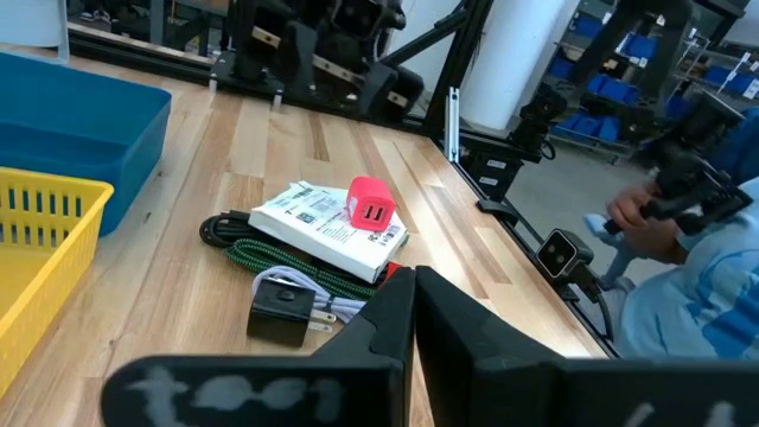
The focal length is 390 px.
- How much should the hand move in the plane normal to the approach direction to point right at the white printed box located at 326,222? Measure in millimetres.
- 58 millimetres to the left; 61 millimetres down.
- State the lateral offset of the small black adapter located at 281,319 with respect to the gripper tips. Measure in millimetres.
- 75 millimetres to the left.
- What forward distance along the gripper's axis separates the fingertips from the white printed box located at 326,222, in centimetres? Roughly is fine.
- 21 centimetres.
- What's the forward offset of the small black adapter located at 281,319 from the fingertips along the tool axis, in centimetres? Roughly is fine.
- 11 centimetres.
